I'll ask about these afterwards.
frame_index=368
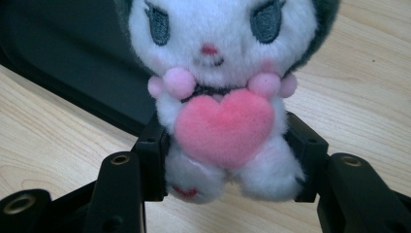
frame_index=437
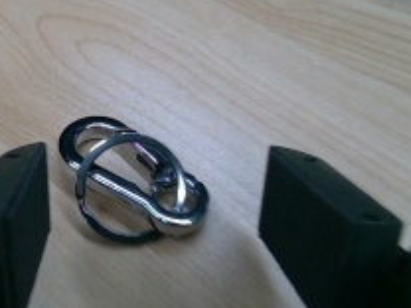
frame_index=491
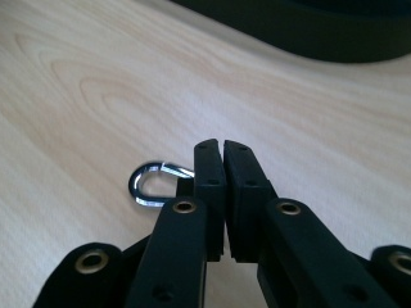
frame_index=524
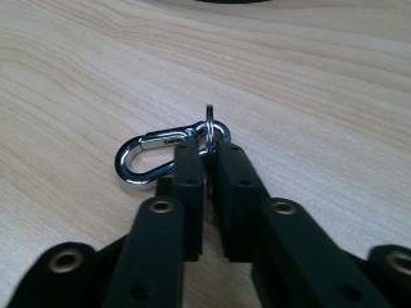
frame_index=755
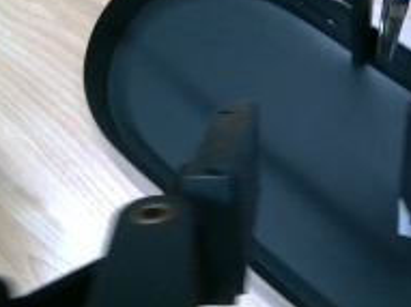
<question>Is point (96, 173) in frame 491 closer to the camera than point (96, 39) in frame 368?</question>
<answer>yes</answer>
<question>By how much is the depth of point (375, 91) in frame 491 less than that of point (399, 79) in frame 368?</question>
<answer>3.0 centimetres</answer>
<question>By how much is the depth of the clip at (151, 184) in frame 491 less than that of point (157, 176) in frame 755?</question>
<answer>17.3 centimetres</answer>
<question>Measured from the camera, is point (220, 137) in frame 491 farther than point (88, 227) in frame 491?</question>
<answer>yes</answer>
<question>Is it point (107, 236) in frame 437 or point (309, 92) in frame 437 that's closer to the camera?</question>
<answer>point (107, 236) in frame 437</answer>
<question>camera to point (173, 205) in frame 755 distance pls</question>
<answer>about 7.7 centimetres</answer>
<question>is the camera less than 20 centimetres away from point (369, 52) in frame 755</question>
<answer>no</answer>
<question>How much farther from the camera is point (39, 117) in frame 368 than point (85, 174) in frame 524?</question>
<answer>9.5 centimetres</answer>
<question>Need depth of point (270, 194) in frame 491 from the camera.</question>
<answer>about 7.6 centimetres</answer>
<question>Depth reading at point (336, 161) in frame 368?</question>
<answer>about 6.9 centimetres</answer>
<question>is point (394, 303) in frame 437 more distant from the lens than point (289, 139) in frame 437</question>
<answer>no</answer>
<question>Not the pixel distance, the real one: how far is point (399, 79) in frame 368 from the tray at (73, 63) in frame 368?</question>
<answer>about 30.9 centimetres</answer>
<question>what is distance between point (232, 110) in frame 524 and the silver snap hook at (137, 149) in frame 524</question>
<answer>about 4.6 centimetres</answer>
